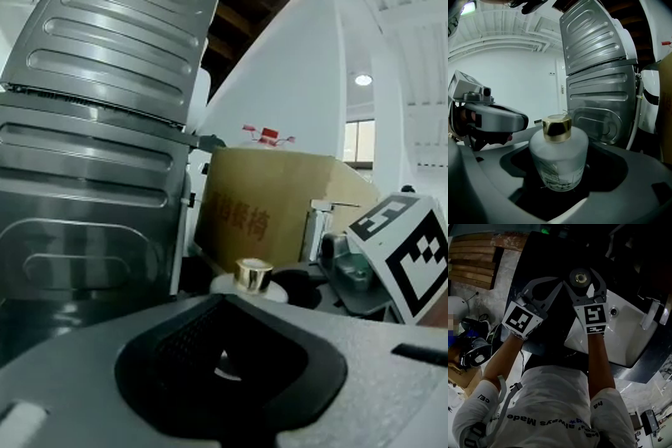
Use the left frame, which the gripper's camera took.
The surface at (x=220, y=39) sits 120.2 cm from the camera.
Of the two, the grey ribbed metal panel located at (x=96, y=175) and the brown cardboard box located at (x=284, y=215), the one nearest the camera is the grey ribbed metal panel.
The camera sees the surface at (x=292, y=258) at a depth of 47.4 cm.
